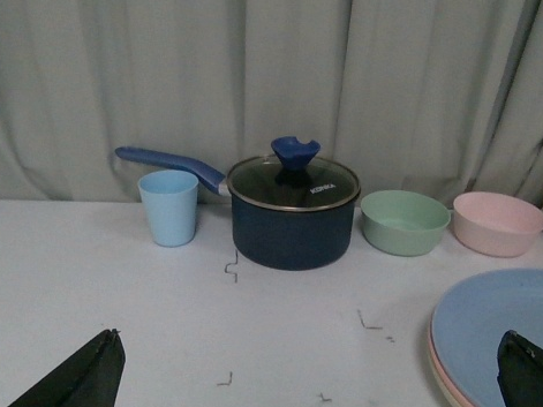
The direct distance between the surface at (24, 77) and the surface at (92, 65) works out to 9.7 cm.
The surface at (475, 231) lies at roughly 61.7 cm from the camera.
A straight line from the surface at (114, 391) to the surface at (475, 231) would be 60.6 cm long.
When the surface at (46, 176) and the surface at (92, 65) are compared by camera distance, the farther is the surface at (46, 176).
